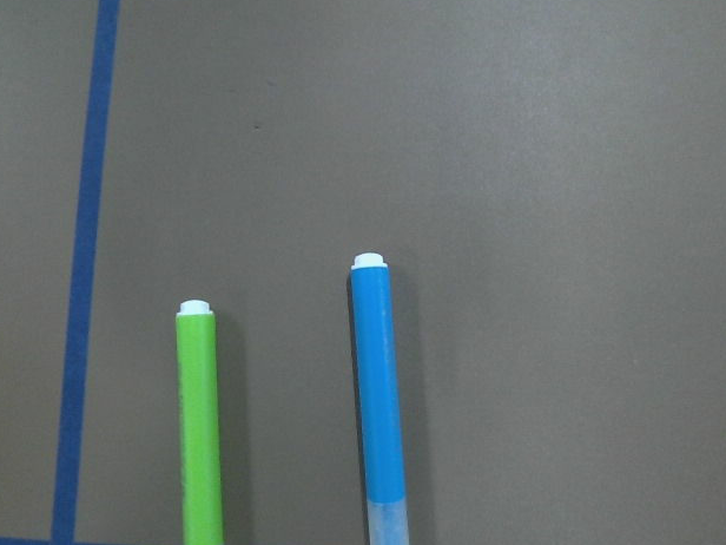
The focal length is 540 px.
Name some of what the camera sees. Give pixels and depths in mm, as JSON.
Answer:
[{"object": "blue pen", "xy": [375, 380], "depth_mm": 205}]

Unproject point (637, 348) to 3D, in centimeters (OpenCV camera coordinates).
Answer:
(11.0, 3.1, 21.8)

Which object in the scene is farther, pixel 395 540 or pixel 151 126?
pixel 151 126

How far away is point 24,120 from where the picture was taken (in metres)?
0.239

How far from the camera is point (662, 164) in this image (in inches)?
8.88

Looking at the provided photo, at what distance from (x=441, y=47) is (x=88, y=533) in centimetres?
25.0

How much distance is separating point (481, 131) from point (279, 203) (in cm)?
9.0

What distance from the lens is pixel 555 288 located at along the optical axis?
22.2 centimetres

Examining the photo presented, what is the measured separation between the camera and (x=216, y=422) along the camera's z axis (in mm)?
211

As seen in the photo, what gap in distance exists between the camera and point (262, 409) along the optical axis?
221mm

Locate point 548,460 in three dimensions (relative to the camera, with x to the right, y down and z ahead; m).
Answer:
(0.073, 0.074, 0.215)

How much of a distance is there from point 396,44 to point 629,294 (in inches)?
5.66

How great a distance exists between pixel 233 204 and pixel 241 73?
0.058 metres

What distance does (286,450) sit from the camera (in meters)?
0.219

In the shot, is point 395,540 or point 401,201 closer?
point 395,540

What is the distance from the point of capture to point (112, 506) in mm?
219

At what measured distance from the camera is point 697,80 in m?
0.228
